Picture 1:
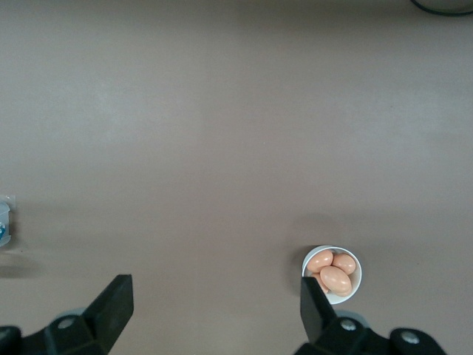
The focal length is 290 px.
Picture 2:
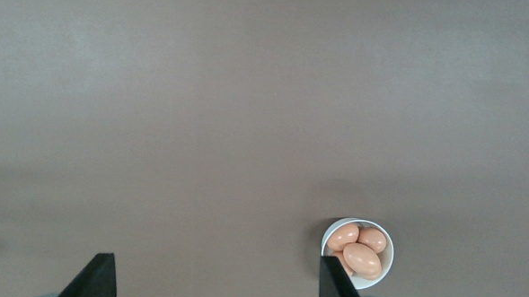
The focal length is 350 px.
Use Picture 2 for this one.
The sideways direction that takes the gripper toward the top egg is right.
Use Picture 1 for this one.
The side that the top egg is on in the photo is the right.
